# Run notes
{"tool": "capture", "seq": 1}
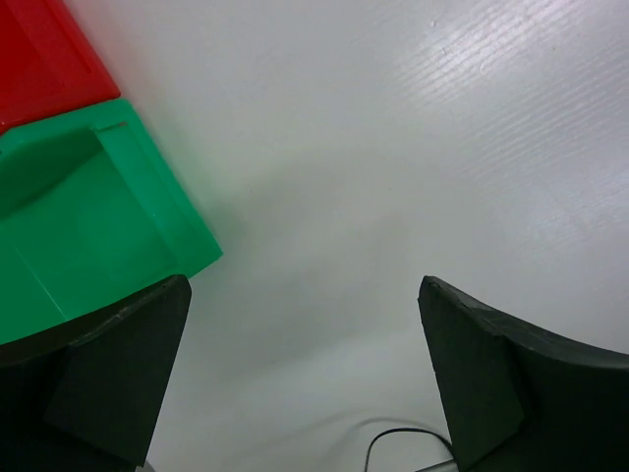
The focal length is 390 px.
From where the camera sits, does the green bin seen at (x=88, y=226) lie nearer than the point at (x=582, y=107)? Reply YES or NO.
NO.
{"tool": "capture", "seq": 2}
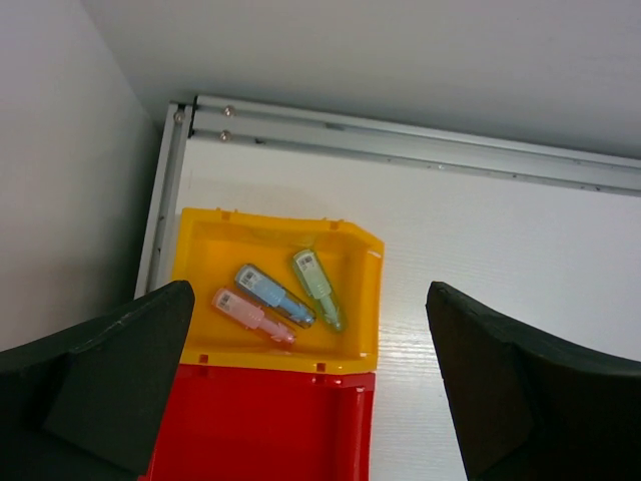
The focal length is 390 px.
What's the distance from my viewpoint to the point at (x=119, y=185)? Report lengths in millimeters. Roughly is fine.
417
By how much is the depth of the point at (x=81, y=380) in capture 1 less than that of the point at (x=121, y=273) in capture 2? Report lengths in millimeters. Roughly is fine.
360
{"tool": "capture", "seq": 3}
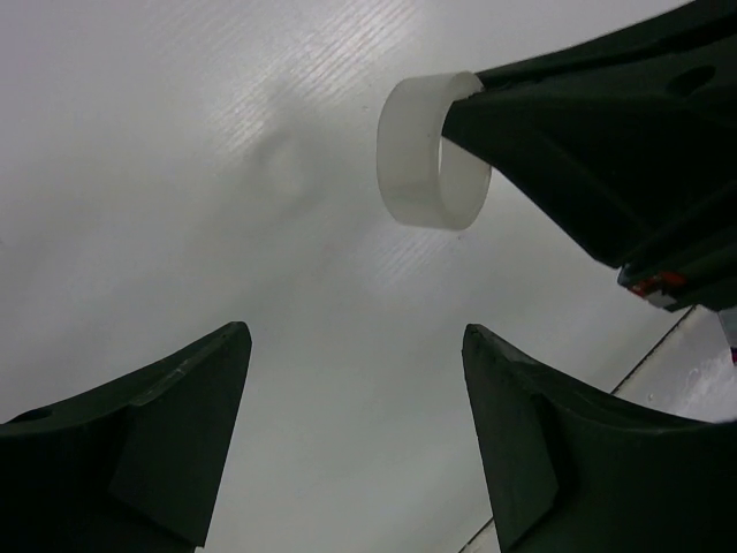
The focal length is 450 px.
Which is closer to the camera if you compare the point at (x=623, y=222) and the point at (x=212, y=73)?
point at (x=623, y=222)
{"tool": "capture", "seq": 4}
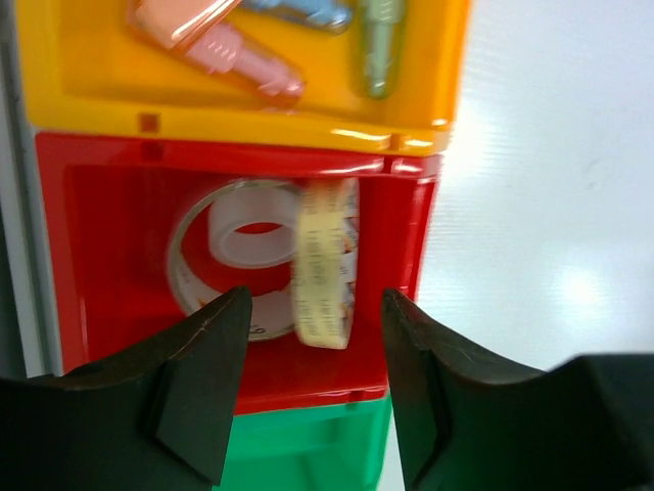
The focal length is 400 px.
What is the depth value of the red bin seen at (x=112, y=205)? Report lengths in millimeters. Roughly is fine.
183
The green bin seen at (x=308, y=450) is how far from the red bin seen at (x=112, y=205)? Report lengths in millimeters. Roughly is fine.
225
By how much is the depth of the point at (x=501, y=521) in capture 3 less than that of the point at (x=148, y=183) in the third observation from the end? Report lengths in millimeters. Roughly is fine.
387
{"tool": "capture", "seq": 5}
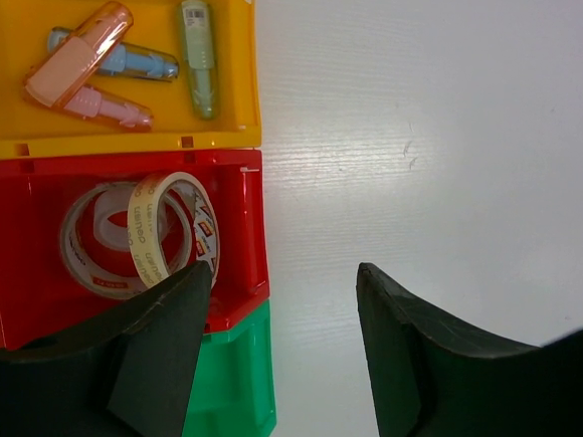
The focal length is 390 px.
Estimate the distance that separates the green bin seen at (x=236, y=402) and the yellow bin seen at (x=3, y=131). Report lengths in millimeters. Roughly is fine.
282
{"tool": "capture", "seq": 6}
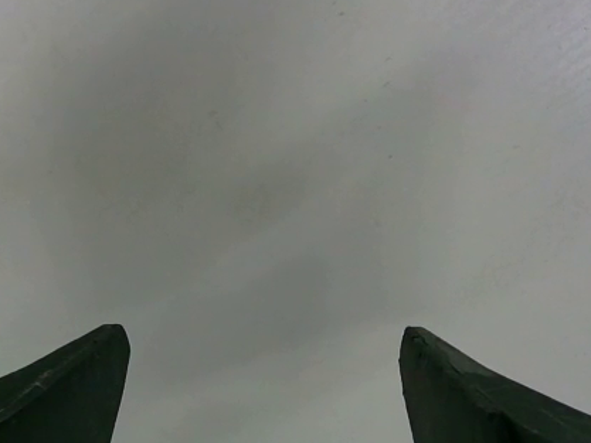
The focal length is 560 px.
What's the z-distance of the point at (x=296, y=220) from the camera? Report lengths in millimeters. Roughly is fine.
200
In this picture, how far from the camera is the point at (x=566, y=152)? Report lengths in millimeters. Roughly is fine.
180
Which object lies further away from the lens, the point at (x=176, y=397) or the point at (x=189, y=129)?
point at (x=176, y=397)
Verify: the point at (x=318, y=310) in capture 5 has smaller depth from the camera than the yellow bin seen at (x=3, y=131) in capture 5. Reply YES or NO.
NO.
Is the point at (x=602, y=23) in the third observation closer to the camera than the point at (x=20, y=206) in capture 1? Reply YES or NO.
NO.
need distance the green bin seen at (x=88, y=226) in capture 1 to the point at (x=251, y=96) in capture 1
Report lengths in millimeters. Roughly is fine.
166
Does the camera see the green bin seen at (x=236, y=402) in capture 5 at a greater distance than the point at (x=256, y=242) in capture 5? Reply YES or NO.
YES.
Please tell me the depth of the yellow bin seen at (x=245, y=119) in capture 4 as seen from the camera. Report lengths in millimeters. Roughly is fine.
138
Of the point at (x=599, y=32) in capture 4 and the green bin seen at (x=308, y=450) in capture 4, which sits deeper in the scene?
green bin seen at (x=308, y=450) in capture 4
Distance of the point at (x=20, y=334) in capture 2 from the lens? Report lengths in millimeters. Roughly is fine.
283
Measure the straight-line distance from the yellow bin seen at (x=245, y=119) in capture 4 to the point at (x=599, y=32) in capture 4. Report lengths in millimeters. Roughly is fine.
250
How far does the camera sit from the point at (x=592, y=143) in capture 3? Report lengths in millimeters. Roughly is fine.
122
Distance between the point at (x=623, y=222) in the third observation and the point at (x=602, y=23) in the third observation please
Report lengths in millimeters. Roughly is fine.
304
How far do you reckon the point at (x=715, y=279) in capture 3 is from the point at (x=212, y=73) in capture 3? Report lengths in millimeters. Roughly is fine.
263
